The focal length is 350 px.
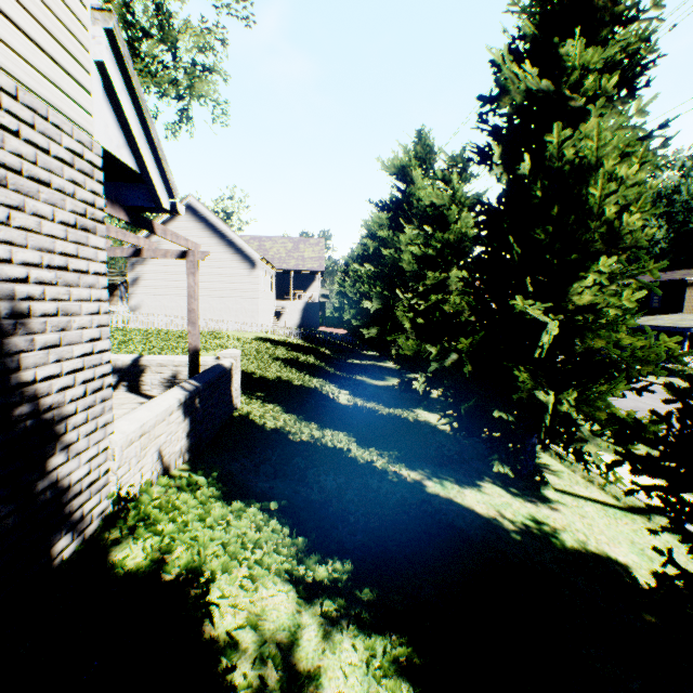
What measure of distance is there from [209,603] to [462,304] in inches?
431

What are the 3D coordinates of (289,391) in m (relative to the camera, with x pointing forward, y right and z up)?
(12.02, -1.97, -1.56)

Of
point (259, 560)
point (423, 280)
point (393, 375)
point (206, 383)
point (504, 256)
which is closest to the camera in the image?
point (259, 560)

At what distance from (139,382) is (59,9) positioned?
6.93 metres

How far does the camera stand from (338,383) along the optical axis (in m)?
14.4

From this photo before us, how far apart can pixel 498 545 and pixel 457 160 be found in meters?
11.5

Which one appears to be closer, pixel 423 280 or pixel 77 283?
pixel 77 283

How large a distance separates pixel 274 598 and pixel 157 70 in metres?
26.1

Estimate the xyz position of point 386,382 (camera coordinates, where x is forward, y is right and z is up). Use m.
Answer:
(16.86, 1.92, -1.76)

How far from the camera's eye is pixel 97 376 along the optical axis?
315cm

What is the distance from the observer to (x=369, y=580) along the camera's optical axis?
11.5 feet

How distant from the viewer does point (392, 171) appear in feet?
56.1

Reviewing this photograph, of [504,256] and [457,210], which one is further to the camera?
[457,210]

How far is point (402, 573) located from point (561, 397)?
400 cm

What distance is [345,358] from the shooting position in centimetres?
2319

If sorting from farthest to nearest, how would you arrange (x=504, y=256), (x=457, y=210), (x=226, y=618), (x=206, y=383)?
(x=457, y=210) → (x=504, y=256) → (x=206, y=383) → (x=226, y=618)

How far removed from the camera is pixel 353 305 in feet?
93.7

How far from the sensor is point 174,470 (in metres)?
4.77

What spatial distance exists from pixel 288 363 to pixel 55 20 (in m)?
15.3

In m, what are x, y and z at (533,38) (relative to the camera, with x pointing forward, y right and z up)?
(6.34, 3.42, 5.64)

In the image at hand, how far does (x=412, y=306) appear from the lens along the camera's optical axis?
516 inches

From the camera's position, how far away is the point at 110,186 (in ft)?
13.4

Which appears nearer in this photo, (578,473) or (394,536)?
(394,536)
